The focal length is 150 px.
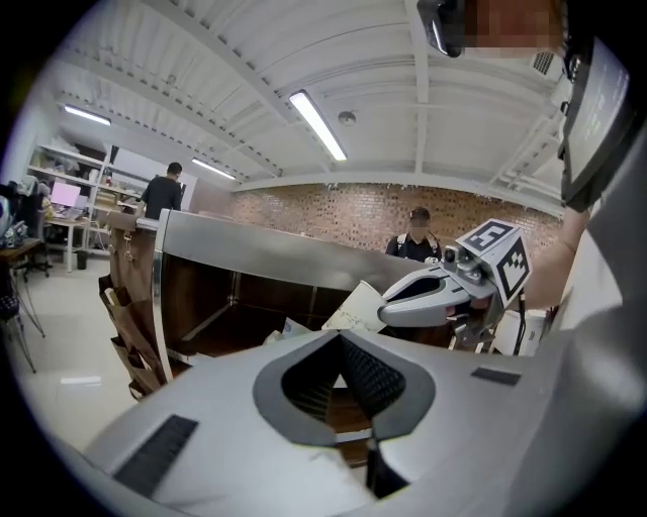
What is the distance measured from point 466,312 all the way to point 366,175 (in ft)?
8.851

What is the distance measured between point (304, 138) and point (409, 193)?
1.771m

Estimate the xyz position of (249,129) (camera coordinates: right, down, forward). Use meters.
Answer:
(-1.270, -2.024, 1.859)

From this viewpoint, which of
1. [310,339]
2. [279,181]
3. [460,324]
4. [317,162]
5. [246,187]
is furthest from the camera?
[246,187]

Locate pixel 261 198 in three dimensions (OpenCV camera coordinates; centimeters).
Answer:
(-157.9, -135.3, 328.7)

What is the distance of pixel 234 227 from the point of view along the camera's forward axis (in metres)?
0.229

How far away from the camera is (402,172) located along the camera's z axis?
83.89 inches

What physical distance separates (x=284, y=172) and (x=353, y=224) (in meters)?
2.089

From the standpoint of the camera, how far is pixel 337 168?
2.613 meters

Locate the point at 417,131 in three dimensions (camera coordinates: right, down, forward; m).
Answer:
(1.088, -1.534, 1.409)

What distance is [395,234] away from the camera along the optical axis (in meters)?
2.118

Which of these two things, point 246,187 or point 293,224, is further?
point 246,187

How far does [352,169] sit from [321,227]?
1.199m

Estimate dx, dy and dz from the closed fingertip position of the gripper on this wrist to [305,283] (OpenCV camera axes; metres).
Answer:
(-0.047, -0.006, 0.146)

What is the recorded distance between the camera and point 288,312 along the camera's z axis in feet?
2.103

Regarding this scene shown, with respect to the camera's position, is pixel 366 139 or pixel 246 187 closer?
pixel 366 139

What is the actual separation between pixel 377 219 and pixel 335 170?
127.6 cm

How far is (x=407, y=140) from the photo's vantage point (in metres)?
1.614

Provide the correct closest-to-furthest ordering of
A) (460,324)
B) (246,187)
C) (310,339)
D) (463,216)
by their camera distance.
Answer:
1. (310,339)
2. (460,324)
3. (463,216)
4. (246,187)

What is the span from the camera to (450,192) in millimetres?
1806

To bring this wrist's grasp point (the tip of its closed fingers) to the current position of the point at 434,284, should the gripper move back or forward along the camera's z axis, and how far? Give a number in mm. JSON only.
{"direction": "forward", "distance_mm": 70}

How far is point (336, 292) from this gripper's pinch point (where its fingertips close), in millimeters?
585

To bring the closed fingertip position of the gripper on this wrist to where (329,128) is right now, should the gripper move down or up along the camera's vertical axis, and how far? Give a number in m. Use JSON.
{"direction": "up", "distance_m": 1.481}

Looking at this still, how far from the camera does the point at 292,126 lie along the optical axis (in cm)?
165.3

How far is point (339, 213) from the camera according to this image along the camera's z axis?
2.512m

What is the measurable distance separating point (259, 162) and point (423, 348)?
11.710 ft
